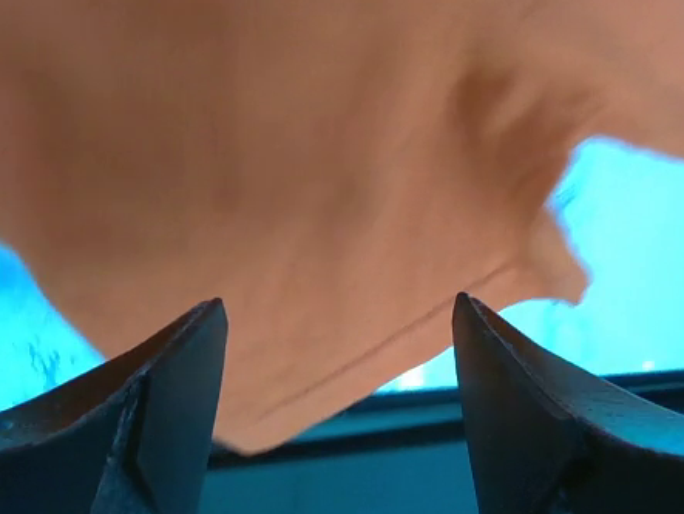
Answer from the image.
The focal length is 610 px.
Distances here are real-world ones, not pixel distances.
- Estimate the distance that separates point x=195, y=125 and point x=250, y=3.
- about 3.2 centimetres
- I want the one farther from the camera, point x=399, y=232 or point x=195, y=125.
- point x=399, y=232
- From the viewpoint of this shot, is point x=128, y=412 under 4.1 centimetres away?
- no
